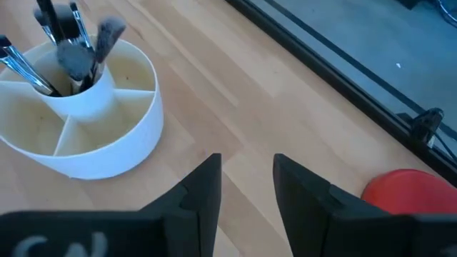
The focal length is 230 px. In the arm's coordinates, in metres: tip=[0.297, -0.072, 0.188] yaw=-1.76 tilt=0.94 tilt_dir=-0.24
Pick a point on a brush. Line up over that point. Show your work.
Brush: pixel (15, 61)
Where the gripper would land: (224, 235)
Offset right in the picture ≈ -0.177 m
Offset up in the picture ≈ 0.100 m
Picture right, in the arm's axes = (cos(yaw), sin(yaw)) = (cos(-1.76), sin(-1.76)) = (-0.188, -0.982)
Picture up, in the arm's axes = (-sin(yaw), cos(yaw)) = (0.982, -0.188)
Move = offset right × picture right + offset up × picture up = -0.177 × (-0.188, -0.982) + 0.100 × (0.982, -0.188) = (0.131, 0.155) m
Goal = tip + move = (0.297, -0.072) + (0.131, 0.155) = (0.428, 0.083) m
Length of the move = √(0.131² + 0.155²) = 0.203 m
Lined up to begin with (within 0.02 m)? 0.203 ≥ 0.02, so no
